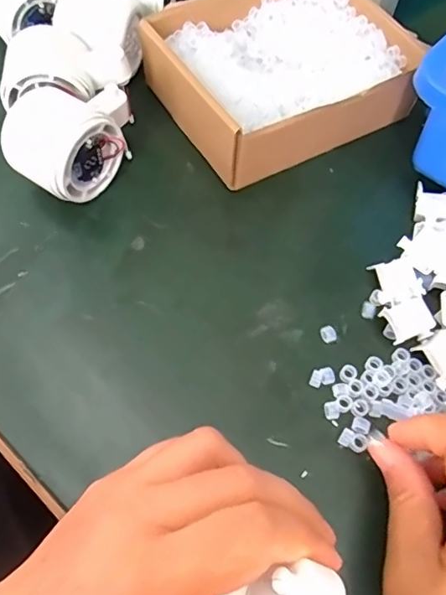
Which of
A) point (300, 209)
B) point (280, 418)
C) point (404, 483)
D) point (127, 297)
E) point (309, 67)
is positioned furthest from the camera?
point (309, 67)

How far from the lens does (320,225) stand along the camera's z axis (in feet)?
1.142

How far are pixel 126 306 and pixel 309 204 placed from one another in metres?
0.144

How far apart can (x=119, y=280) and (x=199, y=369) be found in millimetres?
75

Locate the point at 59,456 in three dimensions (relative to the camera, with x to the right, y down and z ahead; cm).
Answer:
(-8.1, 7.9, 26.5)

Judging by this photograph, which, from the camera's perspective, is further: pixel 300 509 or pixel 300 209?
pixel 300 209

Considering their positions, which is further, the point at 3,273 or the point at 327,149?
the point at 327,149

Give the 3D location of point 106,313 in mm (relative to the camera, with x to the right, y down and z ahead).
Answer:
(-67, 9, 303)

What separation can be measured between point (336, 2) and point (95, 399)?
342mm

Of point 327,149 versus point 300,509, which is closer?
point 300,509

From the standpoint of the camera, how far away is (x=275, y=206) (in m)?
0.356

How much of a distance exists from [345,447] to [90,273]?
0.577 feet

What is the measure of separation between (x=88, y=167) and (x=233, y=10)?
18.1cm

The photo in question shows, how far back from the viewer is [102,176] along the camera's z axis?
34.1 cm

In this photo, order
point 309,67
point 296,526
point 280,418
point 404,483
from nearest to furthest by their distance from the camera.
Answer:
point 296,526 < point 404,483 < point 280,418 < point 309,67

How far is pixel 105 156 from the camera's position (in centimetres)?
33.3

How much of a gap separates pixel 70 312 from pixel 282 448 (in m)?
0.139

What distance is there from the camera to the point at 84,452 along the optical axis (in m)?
0.267

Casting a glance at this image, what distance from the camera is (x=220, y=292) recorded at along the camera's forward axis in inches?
12.54

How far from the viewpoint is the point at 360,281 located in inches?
12.77

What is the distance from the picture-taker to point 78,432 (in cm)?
27.2

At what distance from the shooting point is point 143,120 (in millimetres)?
388

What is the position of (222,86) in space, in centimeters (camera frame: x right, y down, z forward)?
(0.0, -14.8, 36.3)
